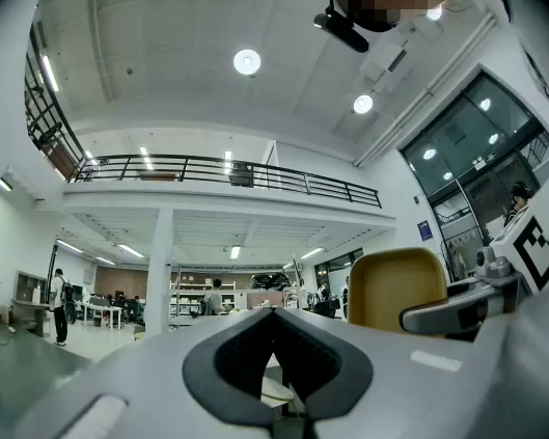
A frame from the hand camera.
[request] How far is pixel x=256, y=89 from where the picture was taken? Reply in plain English.
[reply] Looking through the camera, pixel x=256, y=89 is about 3.44 meters away.
[request] How far are pixel x=311, y=130 and pixel x=134, y=228 from each other? Reply in plain English.
[reply] The distance separating pixel x=311, y=130 and pixel x=134, y=228 is roughly 5.34 meters.
[request] Work out how far pixel x=311, y=130 is from the camera's viewpoint. Reply in plain English.
[reply] Along the camera's viewing axis, pixel x=311, y=130 is 4.27 meters out.
[request] In the actual world, pixel x=256, y=89 is how far from pixel x=222, y=224? Reply in plain English.
[reply] The segment joining pixel x=256, y=89 and pixel x=222, y=224 has a length of 3.53 meters.
[request] What distance separates pixel x=222, y=224 from the camera? Reply in plain English.
[reply] Pixel x=222, y=224 appears at a camera distance of 3.25 meters.
